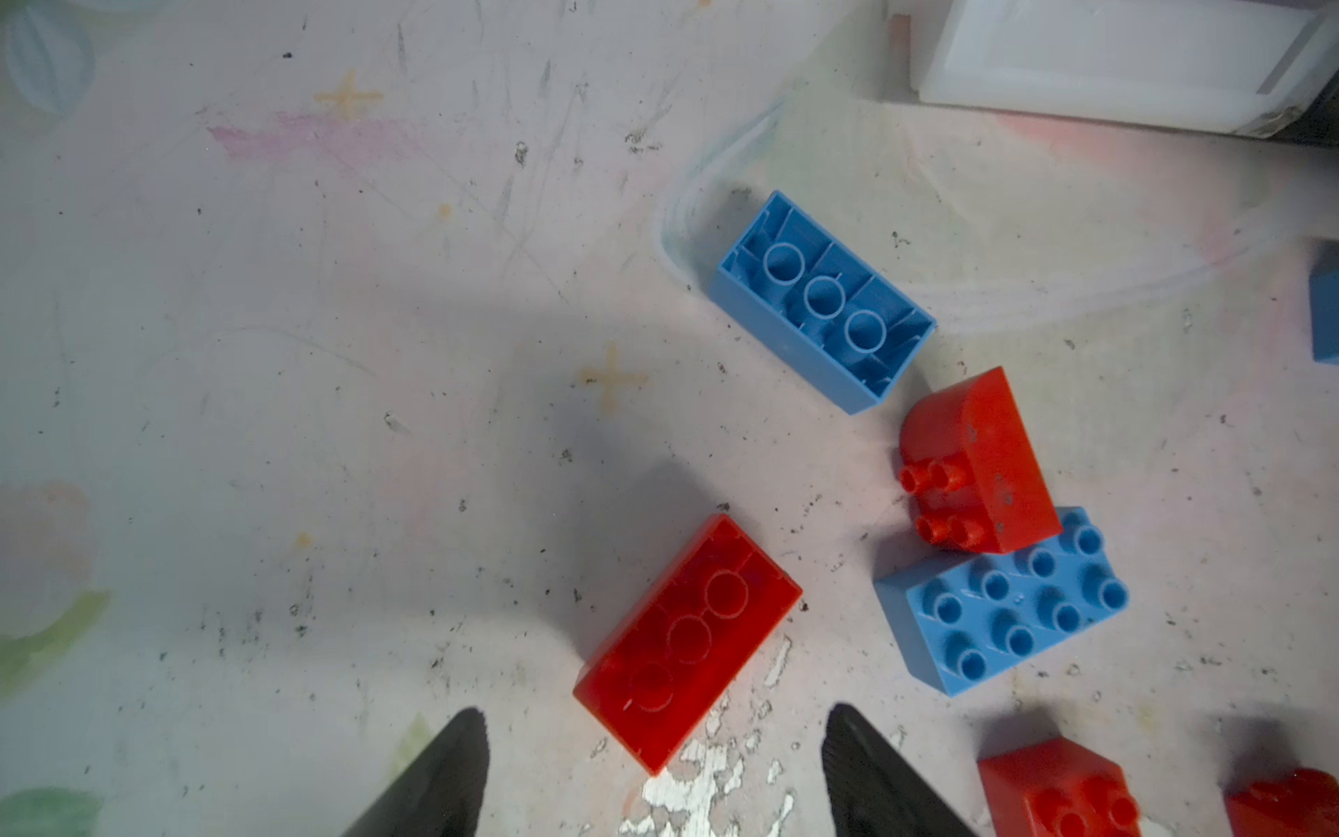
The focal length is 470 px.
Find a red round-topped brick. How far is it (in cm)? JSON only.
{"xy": [976, 462], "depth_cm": 13.7}
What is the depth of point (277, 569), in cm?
14.8
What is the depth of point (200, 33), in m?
0.167
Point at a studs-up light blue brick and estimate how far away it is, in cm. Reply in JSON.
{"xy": [999, 602], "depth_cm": 14.0}
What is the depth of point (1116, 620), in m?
0.162
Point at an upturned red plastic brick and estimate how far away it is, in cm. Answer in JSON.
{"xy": [690, 642], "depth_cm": 13.3}
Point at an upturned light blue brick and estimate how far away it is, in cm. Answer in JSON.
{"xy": [823, 300], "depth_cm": 15.4}
